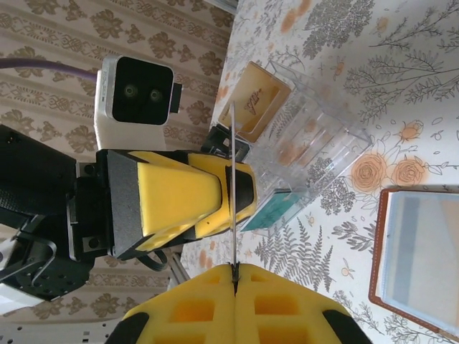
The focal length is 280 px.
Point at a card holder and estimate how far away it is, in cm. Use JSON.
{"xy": [423, 251], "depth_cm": 21.4}
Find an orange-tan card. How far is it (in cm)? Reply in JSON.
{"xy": [257, 99], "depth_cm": 33.0}
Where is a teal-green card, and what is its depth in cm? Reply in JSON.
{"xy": [276, 209], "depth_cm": 36.5}
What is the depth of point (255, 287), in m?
0.073
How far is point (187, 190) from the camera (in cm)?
12.9
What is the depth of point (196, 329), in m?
0.058
